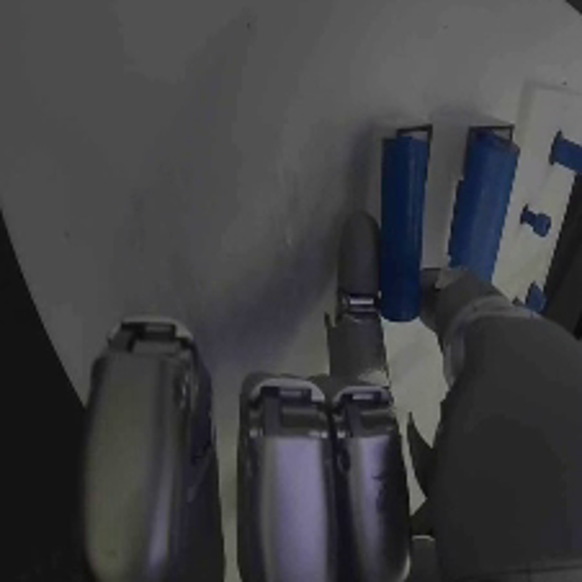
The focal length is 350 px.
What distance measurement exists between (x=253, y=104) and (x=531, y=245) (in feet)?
0.830

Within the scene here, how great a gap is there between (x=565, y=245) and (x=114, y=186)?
430 millimetres

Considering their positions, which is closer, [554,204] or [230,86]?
[230,86]

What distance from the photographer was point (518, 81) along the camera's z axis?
0.159 metres

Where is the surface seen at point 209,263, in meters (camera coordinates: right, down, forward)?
(-0.027, -0.007, 0.115)

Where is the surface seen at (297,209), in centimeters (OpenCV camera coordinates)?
(0.2, -2.3, 12.4)

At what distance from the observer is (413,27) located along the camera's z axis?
11.7 centimetres

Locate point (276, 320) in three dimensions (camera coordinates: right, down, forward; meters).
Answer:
(-0.006, 0.009, 0.137)

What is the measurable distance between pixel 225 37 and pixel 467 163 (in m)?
0.104

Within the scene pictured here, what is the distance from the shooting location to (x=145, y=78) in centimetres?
8.6

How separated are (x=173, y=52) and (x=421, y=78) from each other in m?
0.096

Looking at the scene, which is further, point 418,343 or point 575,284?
point 575,284

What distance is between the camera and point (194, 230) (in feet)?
0.355

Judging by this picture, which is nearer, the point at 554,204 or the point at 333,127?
the point at 333,127

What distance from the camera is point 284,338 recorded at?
5.58 inches

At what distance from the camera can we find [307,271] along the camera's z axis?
0.136m

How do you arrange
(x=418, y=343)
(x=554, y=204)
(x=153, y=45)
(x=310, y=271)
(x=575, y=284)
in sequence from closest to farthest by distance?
(x=153, y=45), (x=310, y=271), (x=418, y=343), (x=554, y=204), (x=575, y=284)

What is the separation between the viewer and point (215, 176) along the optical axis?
0.106m

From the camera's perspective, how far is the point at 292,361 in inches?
5.83

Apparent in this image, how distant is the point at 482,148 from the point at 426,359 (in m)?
0.107

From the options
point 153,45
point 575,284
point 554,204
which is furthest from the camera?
point 575,284

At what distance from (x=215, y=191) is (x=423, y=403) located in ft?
0.593

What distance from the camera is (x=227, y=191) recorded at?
109 millimetres
